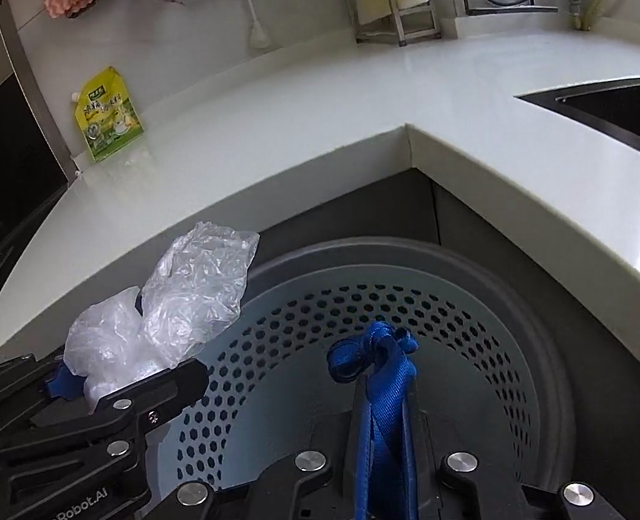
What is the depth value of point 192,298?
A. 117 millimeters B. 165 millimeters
B.
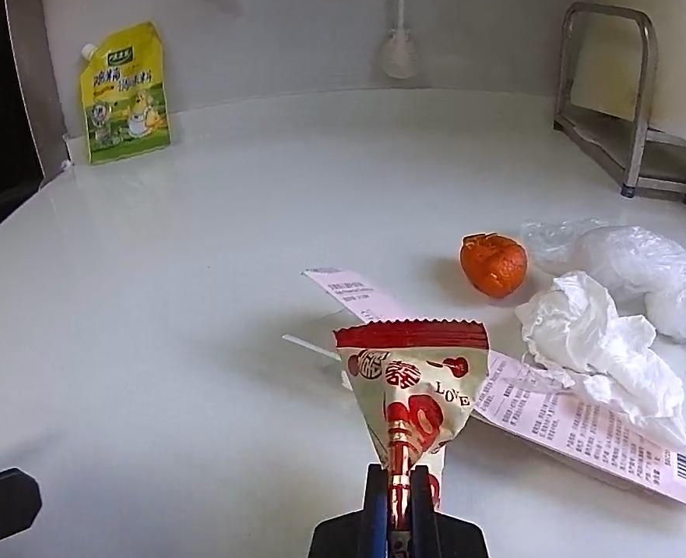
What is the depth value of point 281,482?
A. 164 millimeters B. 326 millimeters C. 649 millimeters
A.
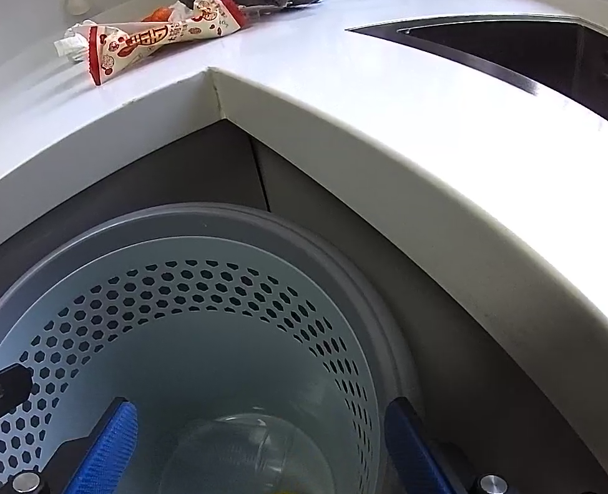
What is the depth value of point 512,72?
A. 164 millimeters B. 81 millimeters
A.
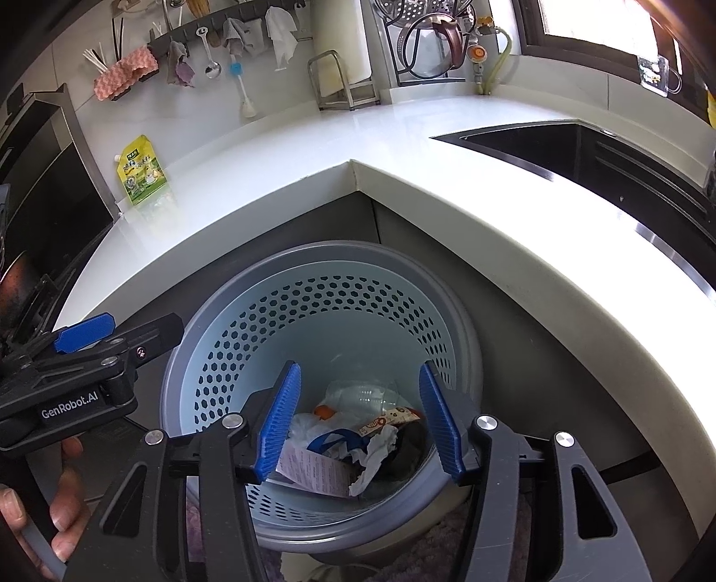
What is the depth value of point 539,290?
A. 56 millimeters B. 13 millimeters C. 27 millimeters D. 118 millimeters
D.
